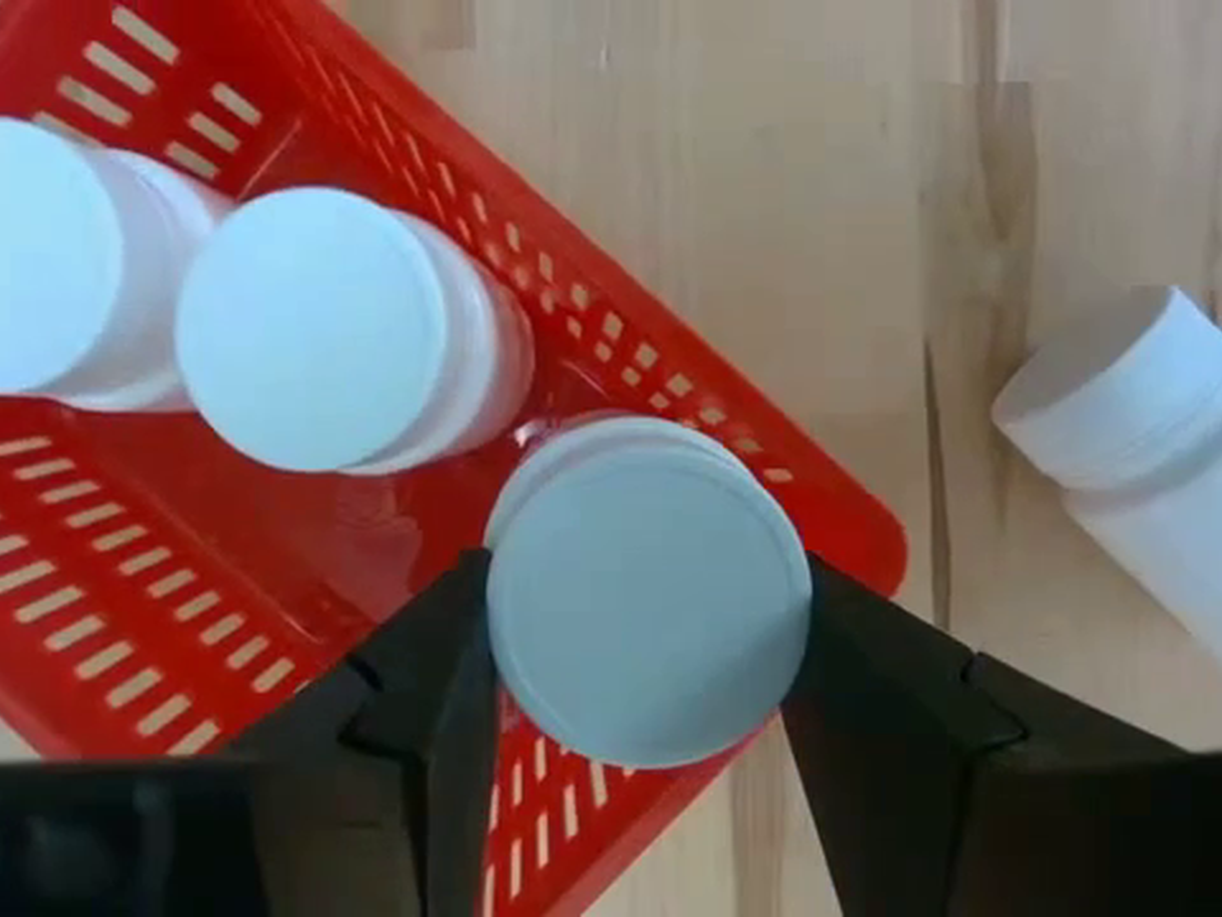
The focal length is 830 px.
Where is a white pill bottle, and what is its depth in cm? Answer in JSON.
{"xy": [647, 592], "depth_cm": 8.9}
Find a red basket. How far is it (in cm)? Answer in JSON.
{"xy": [8, 551], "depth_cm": 14.8}
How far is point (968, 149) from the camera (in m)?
0.164
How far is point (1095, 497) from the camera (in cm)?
14.2
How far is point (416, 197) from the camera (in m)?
0.148
